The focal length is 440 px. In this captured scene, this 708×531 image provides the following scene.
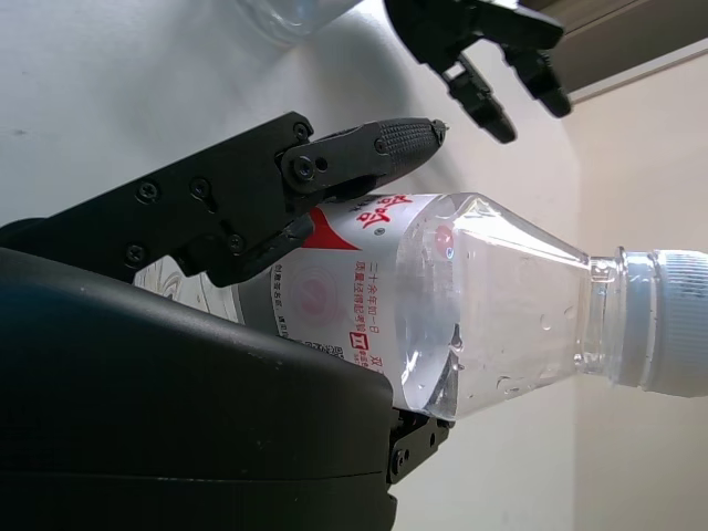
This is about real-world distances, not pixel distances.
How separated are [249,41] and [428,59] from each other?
16.5 centimetres

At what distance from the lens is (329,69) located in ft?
1.024

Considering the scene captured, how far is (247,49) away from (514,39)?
0.198m

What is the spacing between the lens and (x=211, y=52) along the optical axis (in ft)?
0.765

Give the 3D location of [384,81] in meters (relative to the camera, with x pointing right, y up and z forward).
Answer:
(0.018, 0.159, 0.371)

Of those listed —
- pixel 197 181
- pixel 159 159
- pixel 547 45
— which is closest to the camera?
pixel 197 181

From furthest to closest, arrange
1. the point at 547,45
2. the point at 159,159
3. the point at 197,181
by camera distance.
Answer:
1. the point at 547,45
2. the point at 159,159
3. the point at 197,181

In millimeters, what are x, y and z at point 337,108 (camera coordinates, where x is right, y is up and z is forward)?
(-18, 115, 316)

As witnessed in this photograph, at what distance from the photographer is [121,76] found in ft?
0.631

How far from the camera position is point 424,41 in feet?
1.134

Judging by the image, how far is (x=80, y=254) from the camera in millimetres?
68

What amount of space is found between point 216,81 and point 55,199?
0.354ft

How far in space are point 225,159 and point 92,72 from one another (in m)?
0.148

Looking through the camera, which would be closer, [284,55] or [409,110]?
[284,55]

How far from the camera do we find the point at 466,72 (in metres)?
0.387

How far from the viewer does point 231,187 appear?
82 millimetres

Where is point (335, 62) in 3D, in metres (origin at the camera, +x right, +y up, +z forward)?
(-0.020, 0.150, 0.319)

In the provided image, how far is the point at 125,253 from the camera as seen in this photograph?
7.2cm

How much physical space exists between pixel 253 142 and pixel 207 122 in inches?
6.39

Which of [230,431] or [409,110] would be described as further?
[409,110]

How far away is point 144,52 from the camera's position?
0.665 ft

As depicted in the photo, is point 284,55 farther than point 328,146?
Yes
